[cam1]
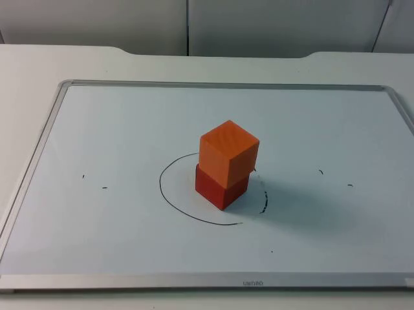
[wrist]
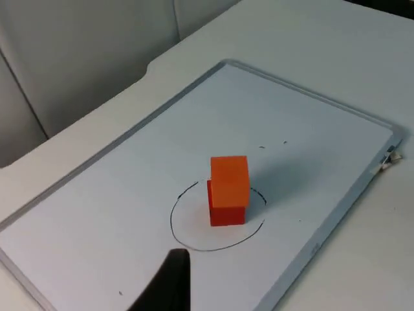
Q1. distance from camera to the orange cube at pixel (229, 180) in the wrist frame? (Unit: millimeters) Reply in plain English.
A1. 494 millimeters from the camera.

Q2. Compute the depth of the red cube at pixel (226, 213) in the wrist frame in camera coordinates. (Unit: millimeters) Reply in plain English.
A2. I'd estimate 543 millimeters.

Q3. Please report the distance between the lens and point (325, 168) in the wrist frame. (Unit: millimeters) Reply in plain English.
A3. It's 628 millimeters away.

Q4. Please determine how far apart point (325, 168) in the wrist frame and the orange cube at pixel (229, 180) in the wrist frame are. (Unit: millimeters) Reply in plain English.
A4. Looks like 208 millimeters.

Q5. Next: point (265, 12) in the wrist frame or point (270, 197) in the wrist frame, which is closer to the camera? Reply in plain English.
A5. Point (270, 197) in the wrist frame is in front.

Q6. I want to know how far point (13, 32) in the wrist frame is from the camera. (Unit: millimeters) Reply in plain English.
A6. 655 millimeters, roughly.

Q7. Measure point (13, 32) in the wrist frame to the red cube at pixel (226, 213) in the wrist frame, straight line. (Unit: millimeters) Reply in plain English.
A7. I get 459 millimeters.

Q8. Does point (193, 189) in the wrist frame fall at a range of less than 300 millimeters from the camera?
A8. no

